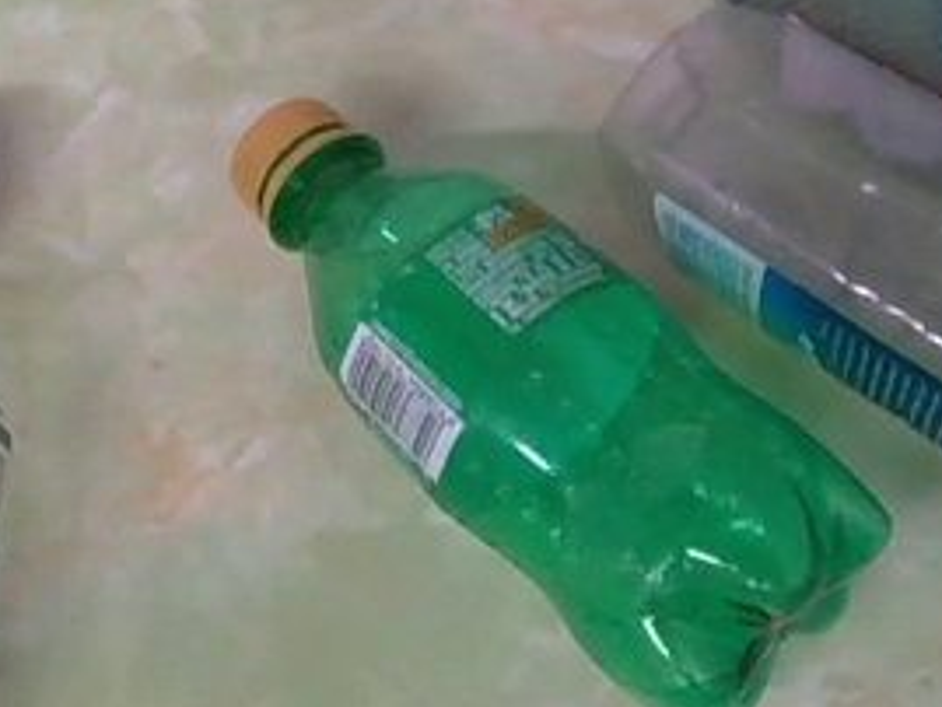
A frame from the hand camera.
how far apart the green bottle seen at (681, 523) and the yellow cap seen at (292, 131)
around 12.5 cm
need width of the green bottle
around 5.5 cm
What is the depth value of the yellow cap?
around 30.4 cm
